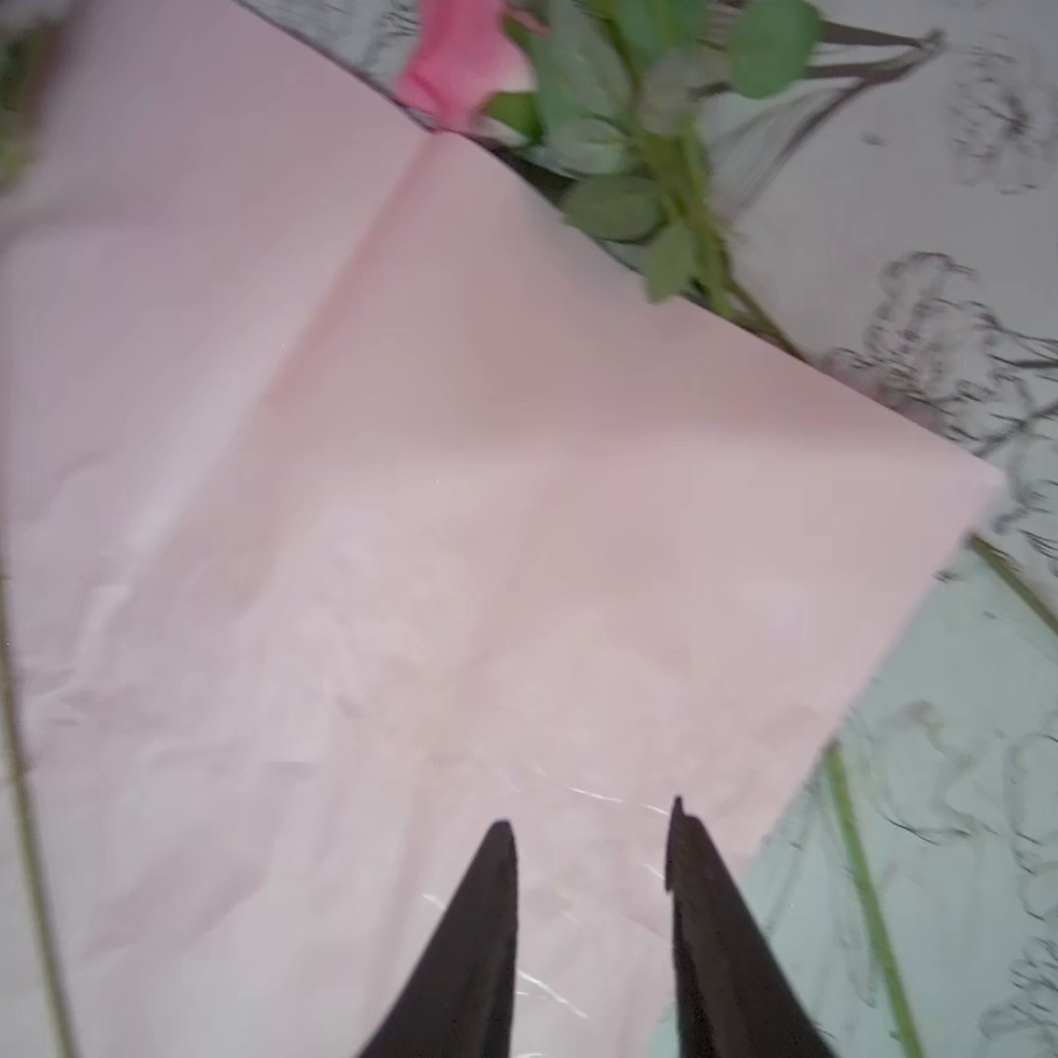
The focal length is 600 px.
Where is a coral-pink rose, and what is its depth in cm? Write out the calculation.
Pixel: (461, 63)
Edge pixels: (416, 46), (515, 78)
Apparent size = √((515 - 416)² + (78 - 46)²) = 104 px
Real size ≈ 4.0 cm
Distance = focal length × real size / apparent size = 600 × 4.0 / 104 = 23.1 cm
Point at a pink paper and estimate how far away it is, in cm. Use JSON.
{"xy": [456, 541], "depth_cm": 24.4}
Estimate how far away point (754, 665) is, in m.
0.239
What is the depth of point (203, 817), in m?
0.236
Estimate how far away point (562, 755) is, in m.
0.237
